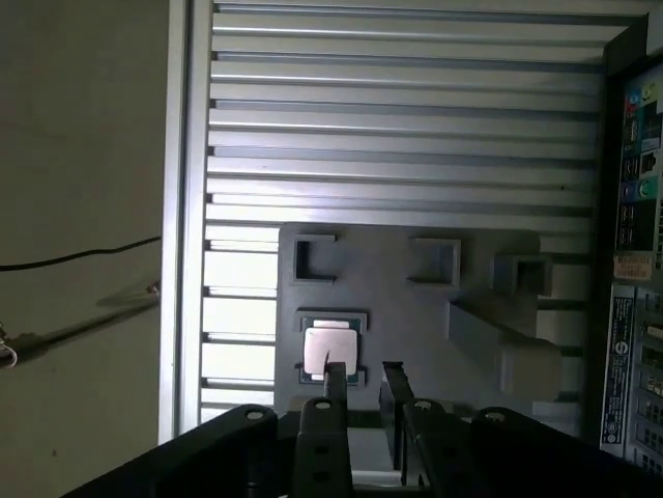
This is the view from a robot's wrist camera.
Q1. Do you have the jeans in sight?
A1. No

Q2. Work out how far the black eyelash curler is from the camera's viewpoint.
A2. There isn't a black eyelash curler in this view.

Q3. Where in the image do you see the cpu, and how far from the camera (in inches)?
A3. (x=329, y=343), 12.9 in

